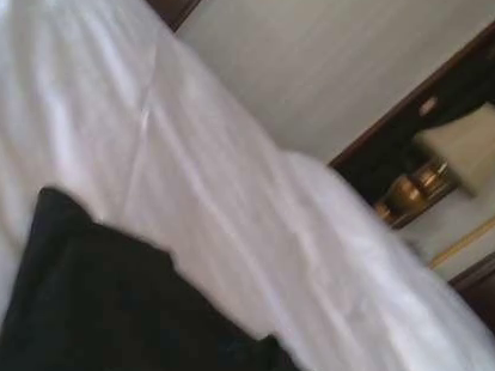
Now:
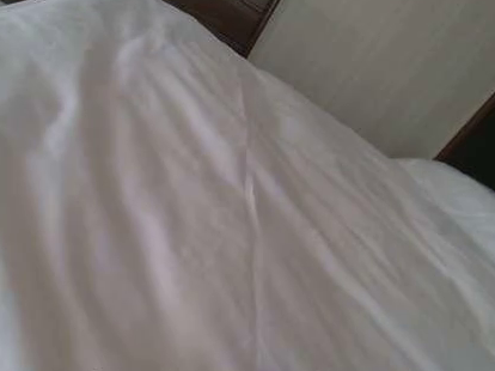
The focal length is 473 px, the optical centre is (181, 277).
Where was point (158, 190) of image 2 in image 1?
[68, 90]
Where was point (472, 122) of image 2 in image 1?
[359, 140]
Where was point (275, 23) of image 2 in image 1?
[205, 8]
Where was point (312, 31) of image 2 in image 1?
[238, 24]
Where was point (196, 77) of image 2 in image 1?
[117, 23]
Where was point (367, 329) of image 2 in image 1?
[215, 232]
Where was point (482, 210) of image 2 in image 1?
[341, 200]
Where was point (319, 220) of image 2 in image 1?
[198, 158]
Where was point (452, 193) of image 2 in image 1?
[322, 183]
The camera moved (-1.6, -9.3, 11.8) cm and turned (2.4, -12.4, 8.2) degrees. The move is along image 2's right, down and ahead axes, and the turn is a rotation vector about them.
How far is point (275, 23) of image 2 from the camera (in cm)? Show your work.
Match in image 1: (205, 8)
Lens distortion: small
Without the rotation = (205, 8) rotated by (-2.4, 12.4, -8.2) degrees = (270, 19)
Parallax in x = 270 - 275 = -5 px, too small to triangulate
Estimated depth ≈ 293.6 cm
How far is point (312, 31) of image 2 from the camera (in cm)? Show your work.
Match in image 1: (238, 24)
Lens distortion: small
Without the rotation = (238, 24) rotated by (-2.4, 12.4, -8.2) degrees = (306, 26)
Parallax in x = 306 - 312 = -6 px, too small to triangulate
Estimated depth ≈ 294.8 cm
